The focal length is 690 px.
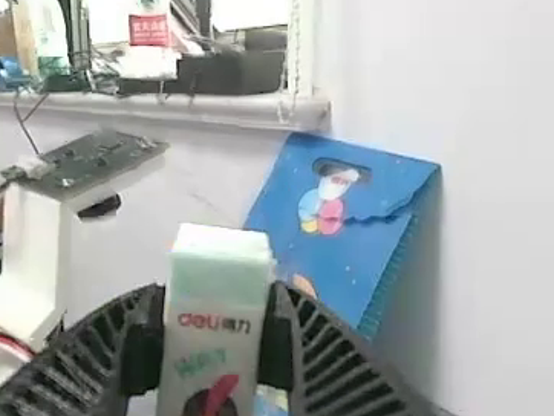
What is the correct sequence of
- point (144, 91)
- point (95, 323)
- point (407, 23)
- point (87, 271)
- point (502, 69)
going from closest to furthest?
point (95, 323) < point (502, 69) < point (407, 23) < point (144, 91) < point (87, 271)

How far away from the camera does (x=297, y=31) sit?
2.361 ft

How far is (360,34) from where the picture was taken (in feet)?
2.16

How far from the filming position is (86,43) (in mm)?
1613

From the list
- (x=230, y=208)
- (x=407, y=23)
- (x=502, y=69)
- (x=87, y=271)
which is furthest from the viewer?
(x=87, y=271)

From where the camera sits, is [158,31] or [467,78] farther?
[158,31]

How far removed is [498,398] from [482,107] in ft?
0.80

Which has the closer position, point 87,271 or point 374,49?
point 374,49

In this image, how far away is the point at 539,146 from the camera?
53.7 centimetres

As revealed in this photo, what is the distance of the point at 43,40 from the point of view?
1.49 m

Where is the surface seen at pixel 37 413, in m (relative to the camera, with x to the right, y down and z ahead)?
(-0.031, 0.027, 0.091)

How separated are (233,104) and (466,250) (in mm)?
328

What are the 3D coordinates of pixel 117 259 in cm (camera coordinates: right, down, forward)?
(-26.3, 8.4, 113.1)

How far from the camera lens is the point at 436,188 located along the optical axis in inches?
24.15

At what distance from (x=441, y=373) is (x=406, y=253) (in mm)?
112

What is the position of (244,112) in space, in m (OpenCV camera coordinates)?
(-0.038, -0.110, 0.783)

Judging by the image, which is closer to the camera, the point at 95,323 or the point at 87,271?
the point at 95,323

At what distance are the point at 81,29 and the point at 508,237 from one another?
1.30m

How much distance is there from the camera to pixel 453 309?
61.8cm

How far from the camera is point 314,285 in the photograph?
2.070 ft

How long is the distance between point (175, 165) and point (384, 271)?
44.1cm

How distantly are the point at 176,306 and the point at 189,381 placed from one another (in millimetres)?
14

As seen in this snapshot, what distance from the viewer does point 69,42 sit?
1.58m
